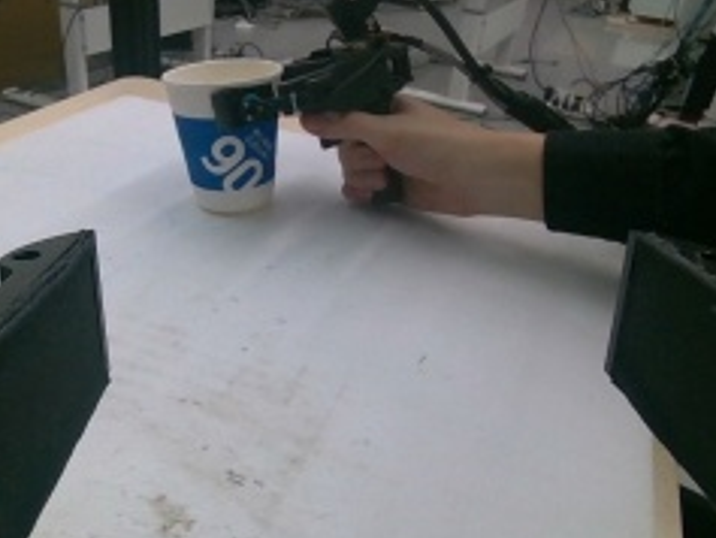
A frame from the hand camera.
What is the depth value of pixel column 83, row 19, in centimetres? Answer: About 209.2 centimetres
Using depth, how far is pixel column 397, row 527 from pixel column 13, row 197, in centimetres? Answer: About 35.7 centimetres
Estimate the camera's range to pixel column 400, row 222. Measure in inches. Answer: About 19.1 inches
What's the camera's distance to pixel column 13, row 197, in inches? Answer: About 17.7 inches
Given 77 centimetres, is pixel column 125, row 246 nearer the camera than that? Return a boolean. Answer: True
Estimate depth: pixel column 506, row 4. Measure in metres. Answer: About 2.880 metres
